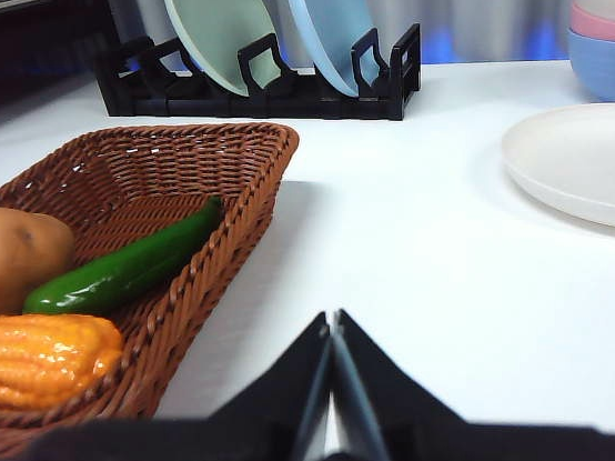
The distance between the lens and the basket at pixel (248,200) is 30.2 centimetres.
distance from point (363,407) to the basket at pixel (248,200) is roughly 22.7 centimetres
The direct distance between point (504,59) and the potato at pixel (13,253) works out to 67.9 centimetres.
The glossy dark green cucumber at pixel (125,268) sits 29.7 centimetres from the camera.
The ridged orange-yellow corn at pixel (36,360) and the glossy dark green cucumber at pixel (125,268) are 8.0 centimetres apart.
Looking through the camera, the ridged orange-yellow corn at pixel (36,360) is about 22.6 centimetres away.
The picture puts the potato at pixel (13,253) at a depth of 27.7 centimetres.
The range from the camera to point (377,207) is 40.4 centimetres.
